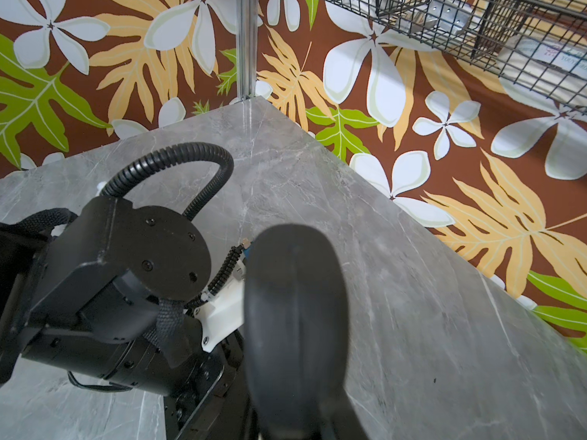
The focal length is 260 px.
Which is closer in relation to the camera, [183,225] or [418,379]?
[183,225]

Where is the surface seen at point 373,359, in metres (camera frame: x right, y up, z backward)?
(0.103, -0.169, -0.345)

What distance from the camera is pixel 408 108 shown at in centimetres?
44.2

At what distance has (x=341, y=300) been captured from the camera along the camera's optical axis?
2.22 inches

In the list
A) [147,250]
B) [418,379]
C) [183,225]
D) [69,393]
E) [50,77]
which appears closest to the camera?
[147,250]

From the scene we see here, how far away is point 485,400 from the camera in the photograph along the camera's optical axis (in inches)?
13.27

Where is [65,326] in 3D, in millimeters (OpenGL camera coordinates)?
(-122, -53, -135)

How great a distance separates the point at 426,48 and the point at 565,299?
405 mm

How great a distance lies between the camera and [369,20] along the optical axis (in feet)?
1.394

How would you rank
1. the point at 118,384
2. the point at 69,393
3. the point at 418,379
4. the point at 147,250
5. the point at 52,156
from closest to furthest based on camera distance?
1. the point at 147,250
2. the point at 118,384
3. the point at 69,393
4. the point at 418,379
5. the point at 52,156

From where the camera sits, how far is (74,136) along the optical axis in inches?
19.77

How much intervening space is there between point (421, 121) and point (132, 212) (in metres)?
0.449

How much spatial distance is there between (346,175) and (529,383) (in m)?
0.400

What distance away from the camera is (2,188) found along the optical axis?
0.410 metres

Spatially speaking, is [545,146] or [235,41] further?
[235,41]

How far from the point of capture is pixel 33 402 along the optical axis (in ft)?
0.874

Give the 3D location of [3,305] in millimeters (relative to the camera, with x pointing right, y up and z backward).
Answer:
(-159, -43, -136)

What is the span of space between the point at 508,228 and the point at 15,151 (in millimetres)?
852

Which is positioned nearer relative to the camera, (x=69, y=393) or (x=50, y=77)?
(x=69, y=393)

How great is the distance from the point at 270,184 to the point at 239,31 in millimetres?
379

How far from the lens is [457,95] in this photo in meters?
0.385

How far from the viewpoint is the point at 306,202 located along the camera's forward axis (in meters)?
0.489

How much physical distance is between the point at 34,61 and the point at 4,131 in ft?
0.419
